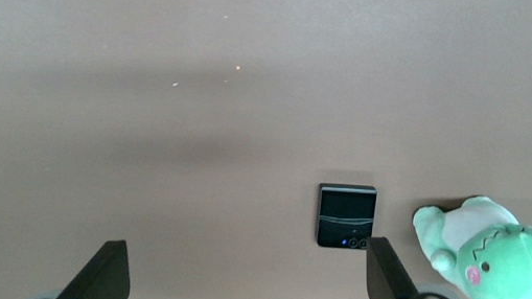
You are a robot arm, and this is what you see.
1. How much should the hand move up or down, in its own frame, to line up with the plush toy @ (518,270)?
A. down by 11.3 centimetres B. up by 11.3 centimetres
A
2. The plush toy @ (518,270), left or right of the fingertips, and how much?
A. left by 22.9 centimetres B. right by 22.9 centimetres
B
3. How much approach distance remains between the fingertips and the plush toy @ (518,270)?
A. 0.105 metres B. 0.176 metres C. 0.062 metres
B
